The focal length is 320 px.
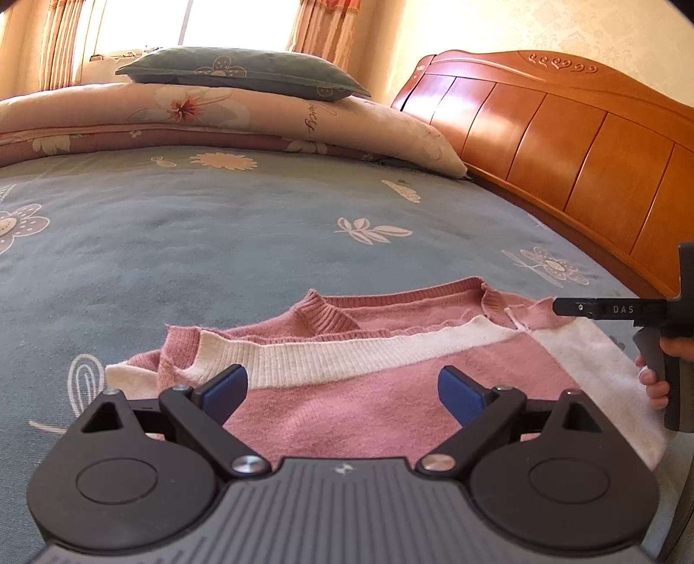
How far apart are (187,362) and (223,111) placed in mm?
715

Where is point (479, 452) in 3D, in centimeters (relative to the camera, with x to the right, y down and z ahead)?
(3.1, 3.7, 6.4)

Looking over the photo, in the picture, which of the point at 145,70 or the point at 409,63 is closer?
the point at 145,70

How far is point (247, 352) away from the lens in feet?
0.62

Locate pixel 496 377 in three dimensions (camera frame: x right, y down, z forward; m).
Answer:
(0.110, 0.060, 0.209)

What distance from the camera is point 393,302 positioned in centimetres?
29.6

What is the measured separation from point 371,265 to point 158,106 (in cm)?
66.7

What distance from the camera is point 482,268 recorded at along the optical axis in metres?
0.43

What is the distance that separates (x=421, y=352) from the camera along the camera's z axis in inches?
8.69

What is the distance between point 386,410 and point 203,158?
2.109 ft

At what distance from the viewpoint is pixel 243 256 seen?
31.8 cm

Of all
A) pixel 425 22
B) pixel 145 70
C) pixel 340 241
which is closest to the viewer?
pixel 340 241

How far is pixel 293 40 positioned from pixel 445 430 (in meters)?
2.40

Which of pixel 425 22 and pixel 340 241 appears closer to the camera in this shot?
pixel 340 241

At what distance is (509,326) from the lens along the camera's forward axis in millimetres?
292

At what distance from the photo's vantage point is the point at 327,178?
2.094 feet

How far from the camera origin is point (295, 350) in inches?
8.00

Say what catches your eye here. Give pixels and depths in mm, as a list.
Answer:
- blue flowered bedspread (216,242): 326 mm
- rolled floral quilt (216,117): 658 mm
- grey-green pillow (243,71): 682 mm
- orange wooden headboard (564,143): 772 mm
